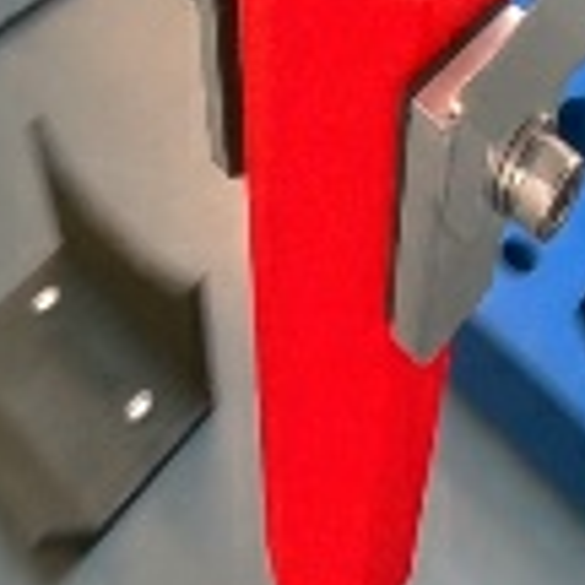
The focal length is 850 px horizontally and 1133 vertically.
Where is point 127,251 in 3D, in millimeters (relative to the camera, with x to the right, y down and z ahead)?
(-78, -14, 406)

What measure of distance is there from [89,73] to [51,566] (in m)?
0.263

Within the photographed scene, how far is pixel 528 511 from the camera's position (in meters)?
0.397

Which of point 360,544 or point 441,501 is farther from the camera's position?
point 441,501

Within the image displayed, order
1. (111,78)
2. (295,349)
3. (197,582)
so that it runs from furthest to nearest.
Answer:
(111,78) → (197,582) → (295,349)

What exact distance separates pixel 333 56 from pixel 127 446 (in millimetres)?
315

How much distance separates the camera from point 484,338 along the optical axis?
15.51 inches

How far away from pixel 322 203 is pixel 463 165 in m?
0.027

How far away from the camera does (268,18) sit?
120 mm

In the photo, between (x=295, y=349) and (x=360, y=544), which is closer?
(x=295, y=349)

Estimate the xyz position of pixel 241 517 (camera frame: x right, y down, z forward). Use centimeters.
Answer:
(-2.4, 8.0, 39.8)

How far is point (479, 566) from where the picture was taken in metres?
0.384

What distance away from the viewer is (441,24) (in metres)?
0.115

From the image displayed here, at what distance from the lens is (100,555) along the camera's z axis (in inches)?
15.33

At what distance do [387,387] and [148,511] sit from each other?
0.890 feet

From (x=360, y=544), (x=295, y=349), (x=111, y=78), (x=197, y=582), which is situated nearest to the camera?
(x=295, y=349)

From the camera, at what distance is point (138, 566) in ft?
1.268

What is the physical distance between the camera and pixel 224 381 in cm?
43.6

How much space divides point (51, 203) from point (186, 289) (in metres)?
0.114

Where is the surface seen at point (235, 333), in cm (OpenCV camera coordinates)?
(-3.0, 1.7, 45.2)

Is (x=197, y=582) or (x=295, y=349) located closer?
(x=295, y=349)

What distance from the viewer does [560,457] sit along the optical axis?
0.388 metres
